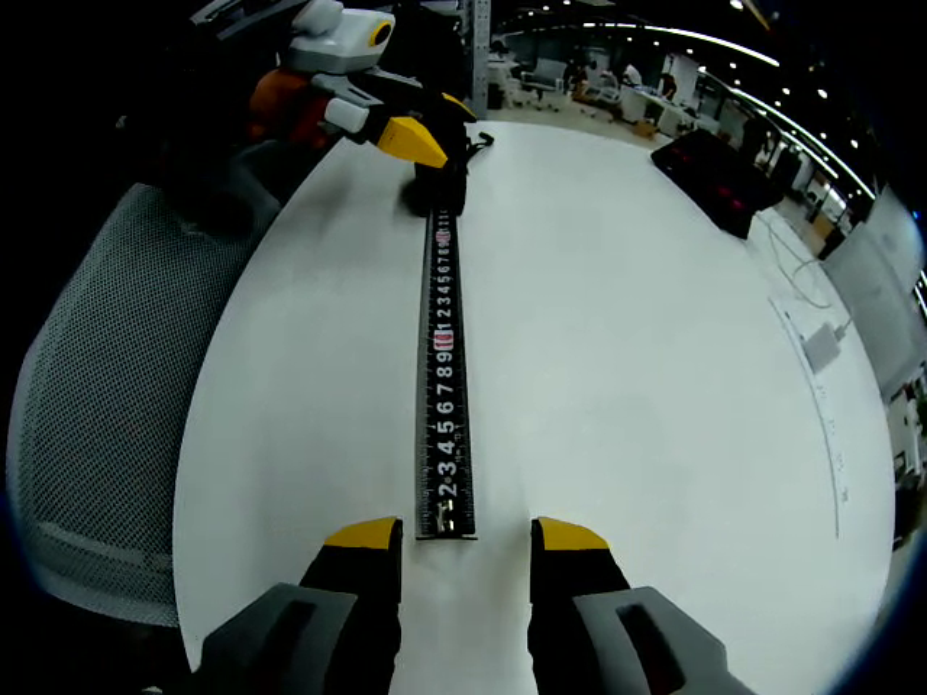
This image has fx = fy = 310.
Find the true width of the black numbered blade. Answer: 0.025m
